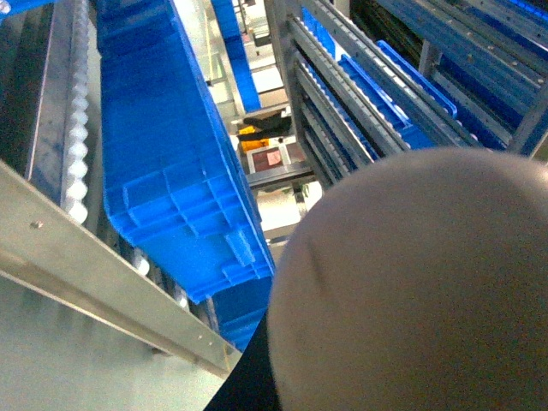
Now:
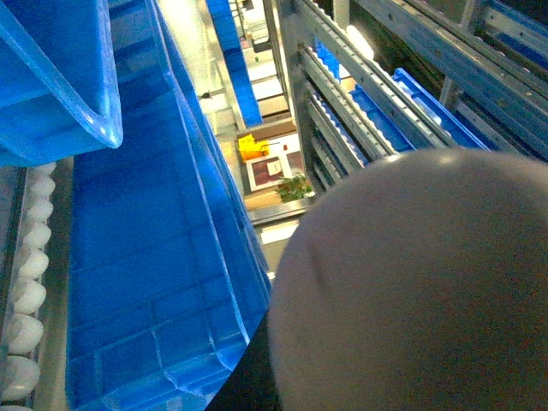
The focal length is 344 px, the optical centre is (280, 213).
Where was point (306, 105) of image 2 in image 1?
[296, 73]
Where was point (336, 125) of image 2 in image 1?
[325, 90]
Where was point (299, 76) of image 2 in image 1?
[288, 44]
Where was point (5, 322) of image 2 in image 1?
[65, 152]
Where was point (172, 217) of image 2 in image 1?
[177, 110]
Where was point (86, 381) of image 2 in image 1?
[117, 204]
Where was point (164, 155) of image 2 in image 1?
[171, 73]
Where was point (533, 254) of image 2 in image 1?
on the gripper
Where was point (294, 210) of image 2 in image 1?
[287, 172]
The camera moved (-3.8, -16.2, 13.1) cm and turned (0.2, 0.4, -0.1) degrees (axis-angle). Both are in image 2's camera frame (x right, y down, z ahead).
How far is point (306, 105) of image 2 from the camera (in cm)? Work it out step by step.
Match in image 1: (296, 73)
Lens distortion: small
Without the rotation = (296, 73) rotated by (-0.2, -0.4, 0.1) degrees = (294, 74)
Parallax in y = 74 - 105 = -31 px
Pixels from centre = 74 - 213 = -139 px
Depth = (focal length × move down - pixels from centre × move ahead) / parallax = (344 × (-16.2) - (-139) × 13.1) / (-31) = (-5572.8 - (-1820.9)) / (-31) = -3751.9 / (-31) = 121.0 cm
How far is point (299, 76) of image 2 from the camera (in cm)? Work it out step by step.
Match in image 1: (288, 44)
Lens distortion: small
Without the rotation = (288, 44) rotated by (-0.2, -0.4, 0.1) degrees = (286, 46)
Parallax in y = 46 - 76 = -30 px
Pixels from centre = 46 - 213 = -167 px
Depth = (focal length × move down - pixels from centre × move ahead) / parallax = (344 × (-16.2) - (-167) × 13.1) / (-30) = (-5572.8 - (-2187.7)) / (-30) = -3385.1 / (-30) = 112.8 cm
